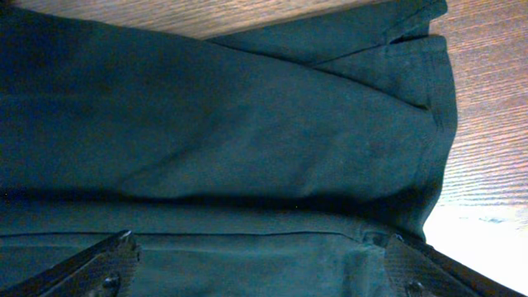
Which direction and how far sideways to align the fingertips with the cloth at (199, 143)?
Options: left by 2.0 inches | right by 2.0 inches
left by 2.0 inches
I need the approach-axis distance from the fingertips to the cloth at (199, 143).
Options: 3.1 inches | 2.0 inches | 4.8 inches | 7.4 inches
4.8 inches
